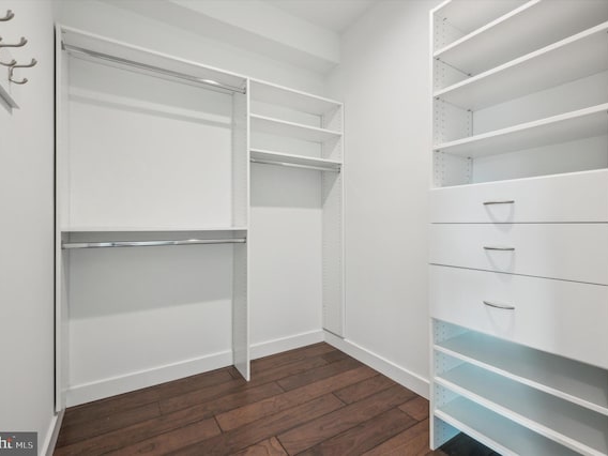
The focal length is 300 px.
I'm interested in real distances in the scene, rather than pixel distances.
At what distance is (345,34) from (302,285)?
2.20 metres

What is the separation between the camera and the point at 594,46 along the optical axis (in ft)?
3.48

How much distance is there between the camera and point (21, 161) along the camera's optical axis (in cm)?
108

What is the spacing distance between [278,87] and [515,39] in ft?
4.74

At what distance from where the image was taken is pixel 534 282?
108 cm

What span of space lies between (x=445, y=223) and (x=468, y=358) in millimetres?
606

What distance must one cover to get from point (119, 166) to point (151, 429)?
1570 millimetres

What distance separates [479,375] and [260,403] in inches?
48.9

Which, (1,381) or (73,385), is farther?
(73,385)

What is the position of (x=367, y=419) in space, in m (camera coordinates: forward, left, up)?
(1.69, -0.36, -1.08)

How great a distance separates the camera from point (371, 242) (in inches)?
90.3

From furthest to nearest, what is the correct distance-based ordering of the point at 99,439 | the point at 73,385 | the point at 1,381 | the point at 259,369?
the point at 259,369 > the point at 73,385 > the point at 99,439 > the point at 1,381

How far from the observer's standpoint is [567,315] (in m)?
1.00

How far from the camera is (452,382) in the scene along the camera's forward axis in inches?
54.7

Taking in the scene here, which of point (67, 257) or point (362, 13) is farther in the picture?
point (362, 13)

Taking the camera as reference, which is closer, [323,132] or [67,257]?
[67,257]

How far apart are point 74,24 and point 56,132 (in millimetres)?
805

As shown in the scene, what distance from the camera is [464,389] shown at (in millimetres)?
1337

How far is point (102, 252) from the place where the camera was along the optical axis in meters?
1.92

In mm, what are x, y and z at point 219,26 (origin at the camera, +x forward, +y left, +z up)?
(2141, 599, 1441)

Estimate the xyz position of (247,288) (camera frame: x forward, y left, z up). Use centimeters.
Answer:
(204, 38, -41)

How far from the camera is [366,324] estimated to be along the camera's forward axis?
7.72ft

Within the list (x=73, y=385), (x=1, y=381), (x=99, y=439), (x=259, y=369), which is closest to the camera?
(x=1, y=381)
